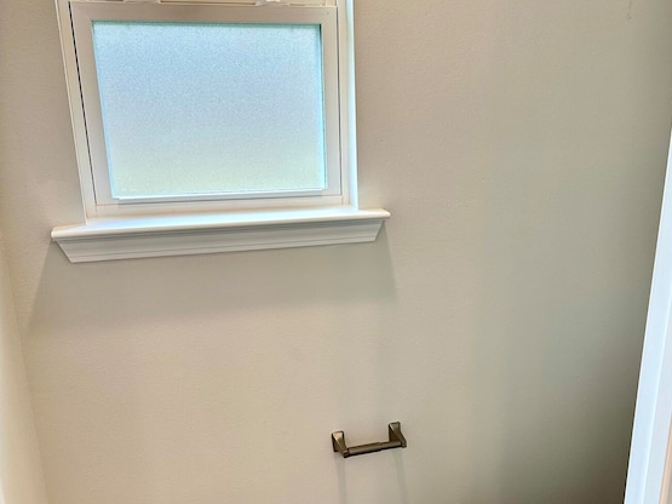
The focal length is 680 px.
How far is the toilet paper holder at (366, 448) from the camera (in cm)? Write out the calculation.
Opposite edges: (331, 446), (404, 435)
Real span: about 19.0 cm
Span in the image = sqrt((404 - 331)^2 + (446 - 435)^2) = 74 px
Distance from the camera = focal length * real span / span in the image = 680 * 19.0 / 74 = 174.6 cm
